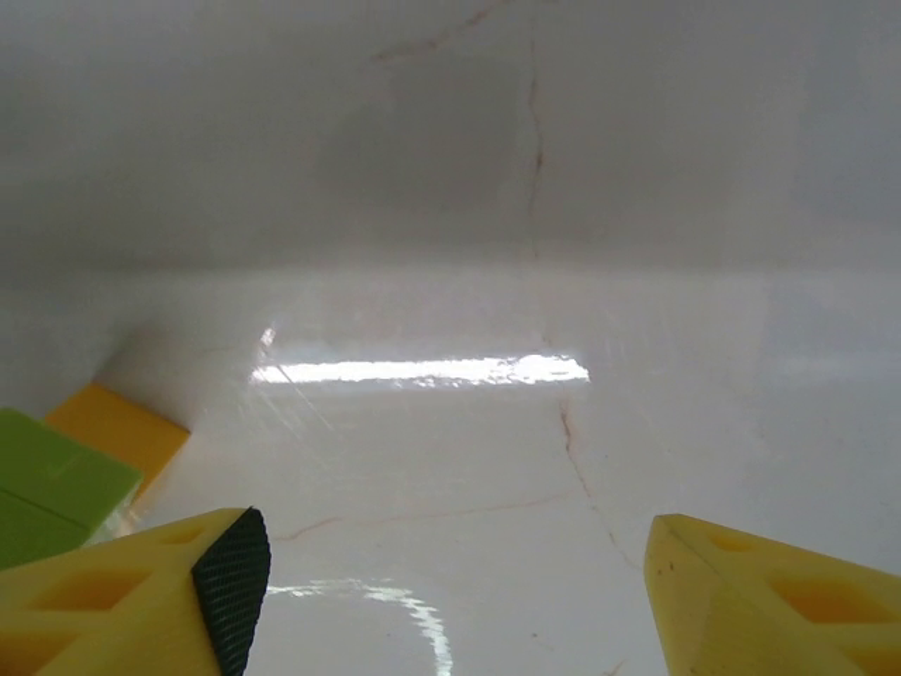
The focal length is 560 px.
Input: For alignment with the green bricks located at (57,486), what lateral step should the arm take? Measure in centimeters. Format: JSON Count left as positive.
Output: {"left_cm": 9.0}
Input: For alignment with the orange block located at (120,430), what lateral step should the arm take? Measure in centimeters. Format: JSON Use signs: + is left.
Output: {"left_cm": 9.3}
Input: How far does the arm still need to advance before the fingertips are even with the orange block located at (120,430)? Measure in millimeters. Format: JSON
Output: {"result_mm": 55}
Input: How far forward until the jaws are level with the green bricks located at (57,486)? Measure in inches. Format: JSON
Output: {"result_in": 1.0}
